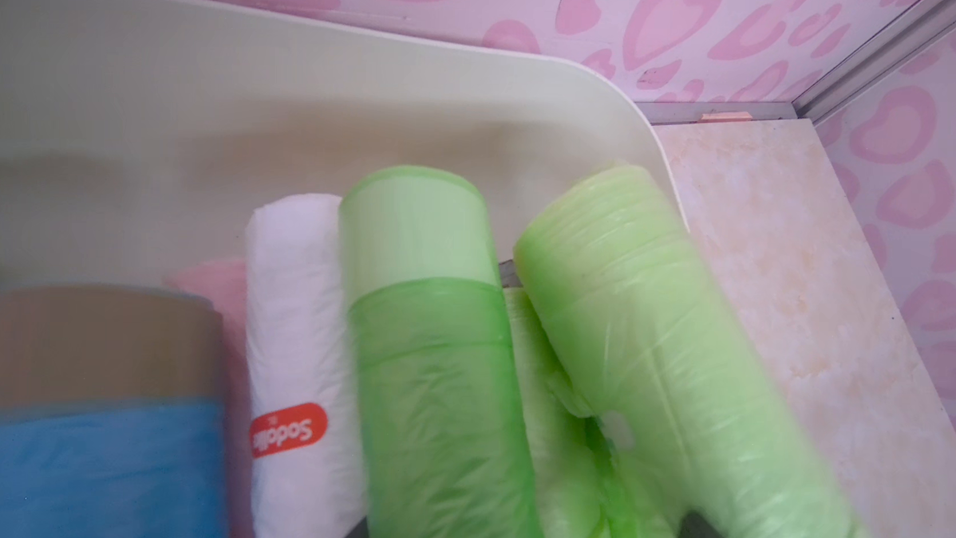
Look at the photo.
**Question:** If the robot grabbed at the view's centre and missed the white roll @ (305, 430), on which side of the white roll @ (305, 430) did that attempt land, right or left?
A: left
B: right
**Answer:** B: right

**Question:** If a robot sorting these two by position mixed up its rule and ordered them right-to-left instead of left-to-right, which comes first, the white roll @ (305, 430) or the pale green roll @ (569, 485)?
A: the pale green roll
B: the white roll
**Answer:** A: the pale green roll

